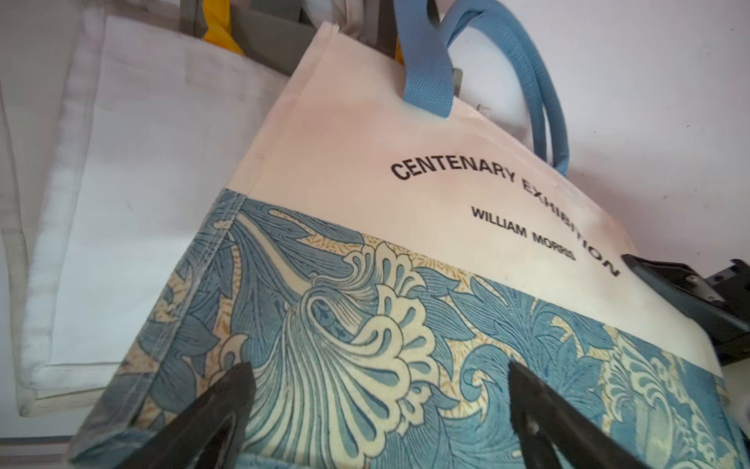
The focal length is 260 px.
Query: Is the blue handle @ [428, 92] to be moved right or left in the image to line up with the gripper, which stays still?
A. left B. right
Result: A
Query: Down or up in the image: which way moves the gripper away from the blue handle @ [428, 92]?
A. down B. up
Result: A
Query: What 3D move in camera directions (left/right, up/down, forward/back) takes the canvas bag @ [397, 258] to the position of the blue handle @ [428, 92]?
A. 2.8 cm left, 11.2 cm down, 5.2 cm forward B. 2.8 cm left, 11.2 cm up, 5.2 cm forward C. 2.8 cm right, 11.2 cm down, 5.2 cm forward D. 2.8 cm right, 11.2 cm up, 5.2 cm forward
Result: D
